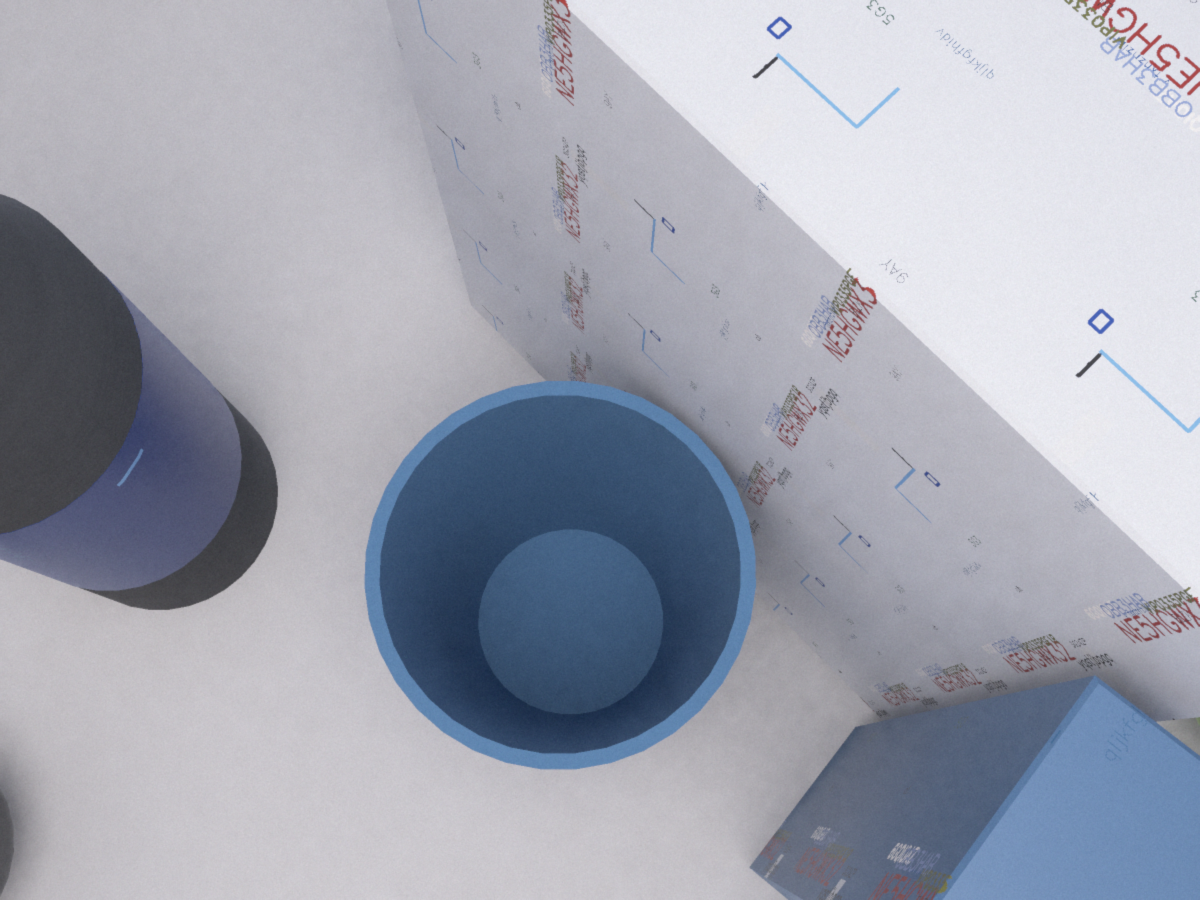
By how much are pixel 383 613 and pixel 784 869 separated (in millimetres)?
105

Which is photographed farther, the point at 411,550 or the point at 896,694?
the point at 896,694

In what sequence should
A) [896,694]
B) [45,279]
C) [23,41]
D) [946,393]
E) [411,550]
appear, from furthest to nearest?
[23,41] → [896,694] → [411,550] → [45,279] → [946,393]

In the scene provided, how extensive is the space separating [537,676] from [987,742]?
0.168 m

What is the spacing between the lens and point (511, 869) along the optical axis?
1.177 ft

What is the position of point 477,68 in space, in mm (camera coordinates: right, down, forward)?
(-20, -61, 227)

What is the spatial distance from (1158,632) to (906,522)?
0.054m

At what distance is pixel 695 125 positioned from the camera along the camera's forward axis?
175mm

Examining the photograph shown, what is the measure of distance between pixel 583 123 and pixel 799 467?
7.8cm

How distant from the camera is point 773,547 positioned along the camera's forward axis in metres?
0.316

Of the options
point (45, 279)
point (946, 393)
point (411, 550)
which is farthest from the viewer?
point (411, 550)

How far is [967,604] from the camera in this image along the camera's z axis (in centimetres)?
23.2

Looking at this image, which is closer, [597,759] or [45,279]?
[45,279]

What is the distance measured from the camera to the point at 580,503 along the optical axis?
35.3cm

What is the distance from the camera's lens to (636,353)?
28.3 centimetres

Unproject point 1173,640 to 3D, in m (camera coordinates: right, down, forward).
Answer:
(0.071, 0.024, 0.175)

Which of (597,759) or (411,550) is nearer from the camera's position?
(597,759)

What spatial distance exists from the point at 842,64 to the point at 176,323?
0.860 feet

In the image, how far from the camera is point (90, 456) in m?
0.256

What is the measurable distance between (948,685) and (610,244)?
0.376 ft

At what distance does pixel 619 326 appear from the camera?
0.278 metres

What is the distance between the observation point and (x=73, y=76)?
1.342ft

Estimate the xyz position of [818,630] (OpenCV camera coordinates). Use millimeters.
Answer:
(53, 44, 345)
